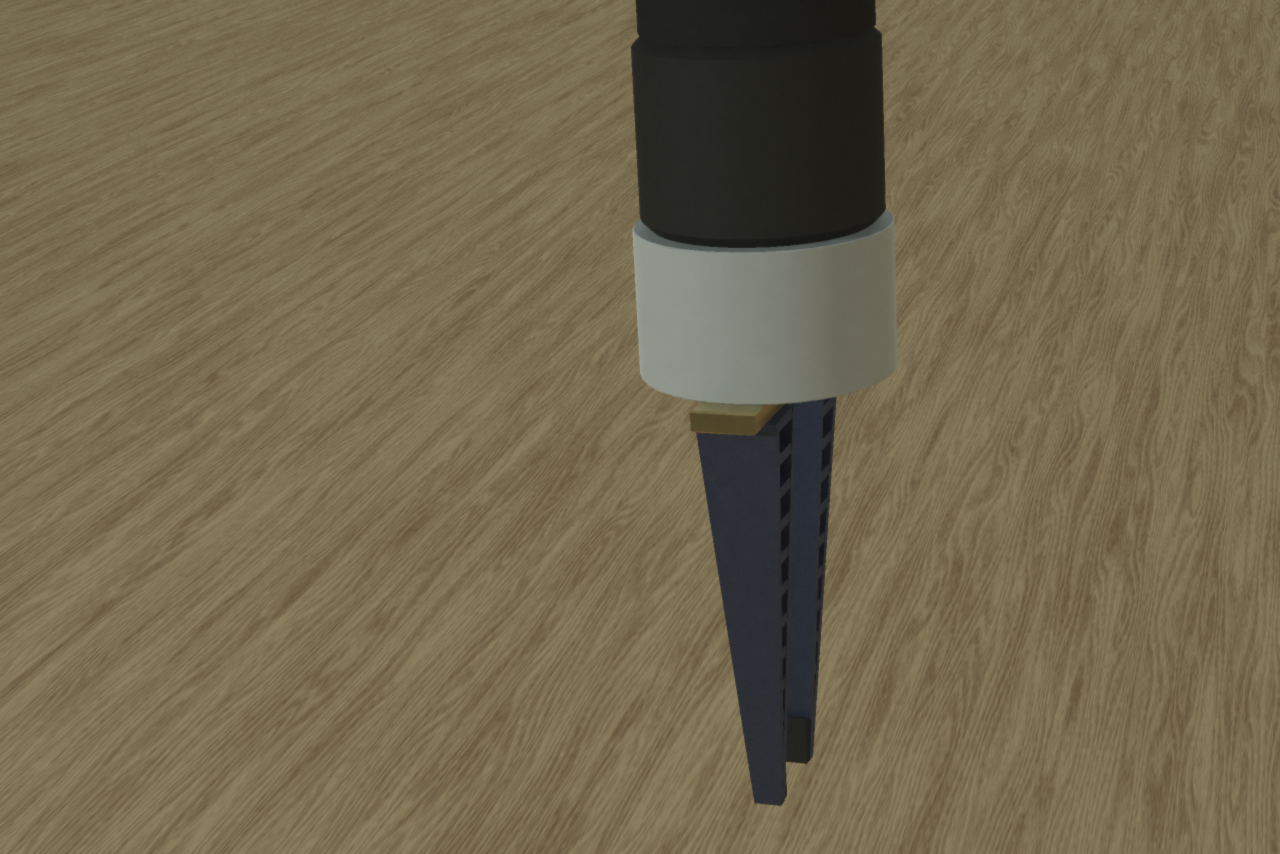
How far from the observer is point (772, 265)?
0.613 m

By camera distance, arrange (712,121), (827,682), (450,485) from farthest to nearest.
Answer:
(450,485)
(827,682)
(712,121)

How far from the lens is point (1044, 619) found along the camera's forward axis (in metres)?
1.460

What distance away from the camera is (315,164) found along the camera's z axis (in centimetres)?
261.6

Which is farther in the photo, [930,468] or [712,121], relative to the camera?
[930,468]

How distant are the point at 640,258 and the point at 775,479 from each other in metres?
0.070

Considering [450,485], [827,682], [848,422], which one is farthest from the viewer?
[848,422]

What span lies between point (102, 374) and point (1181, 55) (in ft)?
6.136

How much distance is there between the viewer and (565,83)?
3.061 m

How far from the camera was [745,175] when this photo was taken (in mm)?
608

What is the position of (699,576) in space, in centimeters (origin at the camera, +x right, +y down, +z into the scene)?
(3.8, 9.6, 152.1)

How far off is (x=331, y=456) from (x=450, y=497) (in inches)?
4.88

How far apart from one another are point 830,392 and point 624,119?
2.256 metres

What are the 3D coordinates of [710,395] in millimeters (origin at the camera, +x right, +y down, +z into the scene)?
(19, -8, 628)

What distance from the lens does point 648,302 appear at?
63.7 cm

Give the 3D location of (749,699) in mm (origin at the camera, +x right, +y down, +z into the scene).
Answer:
(31, 77, 667)

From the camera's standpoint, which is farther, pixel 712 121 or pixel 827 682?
pixel 827 682

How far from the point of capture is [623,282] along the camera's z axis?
217.3 cm

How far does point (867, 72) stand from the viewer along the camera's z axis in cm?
61.5

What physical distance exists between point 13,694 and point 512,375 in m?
0.645

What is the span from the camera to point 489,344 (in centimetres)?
199.0

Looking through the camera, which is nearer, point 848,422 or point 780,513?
point 780,513

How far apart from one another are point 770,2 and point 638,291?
9.1cm
